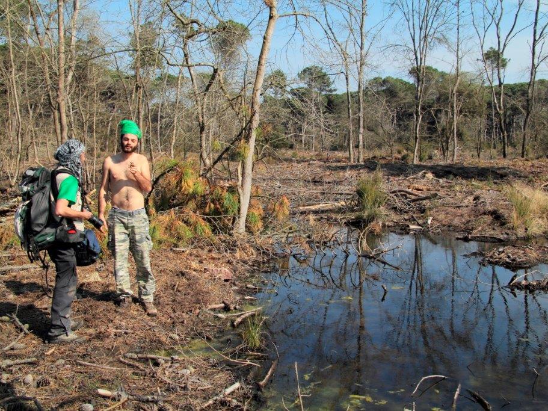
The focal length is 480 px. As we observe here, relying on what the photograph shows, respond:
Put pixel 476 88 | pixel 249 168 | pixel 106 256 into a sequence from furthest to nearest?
pixel 476 88, pixel 249 168, pixel 106 256

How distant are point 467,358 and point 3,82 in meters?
14.5

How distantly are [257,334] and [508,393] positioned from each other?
2189 millimetres

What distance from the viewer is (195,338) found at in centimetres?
464

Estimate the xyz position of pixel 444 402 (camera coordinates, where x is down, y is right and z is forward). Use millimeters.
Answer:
(1518, 1314, 3685)

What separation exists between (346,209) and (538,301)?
5.60 meters

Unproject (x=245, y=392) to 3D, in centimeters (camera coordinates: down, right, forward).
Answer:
(144, -22, 371)

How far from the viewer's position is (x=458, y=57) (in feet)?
76.7

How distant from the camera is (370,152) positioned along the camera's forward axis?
28431 millimetres

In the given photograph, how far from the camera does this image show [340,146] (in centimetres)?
3408

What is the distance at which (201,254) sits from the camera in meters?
7.47

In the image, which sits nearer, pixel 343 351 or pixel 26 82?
pixel 343 351

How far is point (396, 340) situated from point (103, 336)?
284cm

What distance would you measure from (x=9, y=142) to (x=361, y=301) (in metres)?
12.2

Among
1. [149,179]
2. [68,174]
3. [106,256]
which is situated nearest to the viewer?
[68,174]

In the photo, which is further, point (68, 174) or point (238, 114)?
point (238, 114)

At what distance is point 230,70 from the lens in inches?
318

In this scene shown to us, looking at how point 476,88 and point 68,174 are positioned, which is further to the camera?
point 476,88

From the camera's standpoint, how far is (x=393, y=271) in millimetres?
7576

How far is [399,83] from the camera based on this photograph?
39497 millimetres

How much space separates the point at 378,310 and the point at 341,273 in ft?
5.61

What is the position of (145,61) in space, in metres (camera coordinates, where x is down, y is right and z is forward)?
(-2.94, -2.62, 9.83)

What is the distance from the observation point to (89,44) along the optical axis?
1052 centimetres
